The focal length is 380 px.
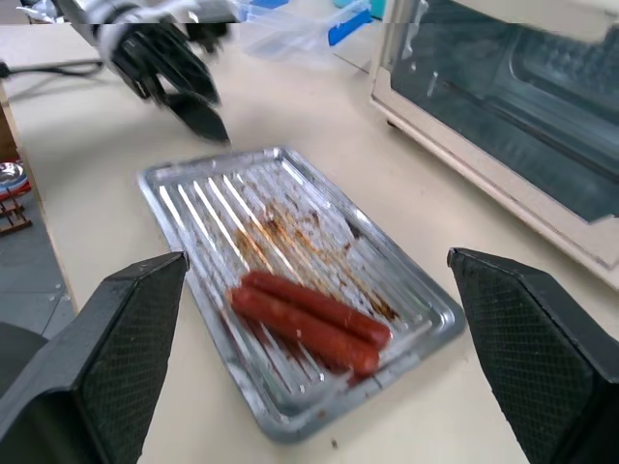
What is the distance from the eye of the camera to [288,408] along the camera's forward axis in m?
0.198

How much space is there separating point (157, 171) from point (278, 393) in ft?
0.686

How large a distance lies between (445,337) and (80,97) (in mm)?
437

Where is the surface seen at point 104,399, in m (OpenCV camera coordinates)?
(-0.032, 0.027, 0.061)

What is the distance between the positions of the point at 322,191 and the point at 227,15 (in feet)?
0.562

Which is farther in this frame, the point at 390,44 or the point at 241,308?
the point at 390,44

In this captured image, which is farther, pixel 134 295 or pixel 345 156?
pixel 345 156

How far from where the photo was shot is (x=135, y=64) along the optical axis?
294 mm

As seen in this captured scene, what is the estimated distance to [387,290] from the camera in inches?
10.35

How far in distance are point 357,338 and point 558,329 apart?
6.07 inches

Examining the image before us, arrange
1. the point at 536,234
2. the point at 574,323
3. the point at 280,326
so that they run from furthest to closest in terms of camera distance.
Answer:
the point at 536,234
the point at 280,326
the point at 574,323

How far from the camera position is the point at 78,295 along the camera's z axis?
24.2cm

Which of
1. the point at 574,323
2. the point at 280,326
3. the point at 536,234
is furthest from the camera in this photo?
the point at 536,234

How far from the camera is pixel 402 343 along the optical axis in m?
0.234

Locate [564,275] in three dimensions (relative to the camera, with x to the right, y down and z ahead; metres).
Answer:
(0.193, 0.033, 0.282)

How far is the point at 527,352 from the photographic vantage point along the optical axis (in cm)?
6.9

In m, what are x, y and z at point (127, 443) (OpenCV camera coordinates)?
(-0.032, 0.038, 0.067)

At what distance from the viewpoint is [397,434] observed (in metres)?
0.195

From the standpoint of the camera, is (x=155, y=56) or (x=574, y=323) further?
(x=155, y=56)

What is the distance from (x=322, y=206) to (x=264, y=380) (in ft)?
0.522

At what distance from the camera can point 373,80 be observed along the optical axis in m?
0.377

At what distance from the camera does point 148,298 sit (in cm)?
7.6

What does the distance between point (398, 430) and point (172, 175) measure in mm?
253
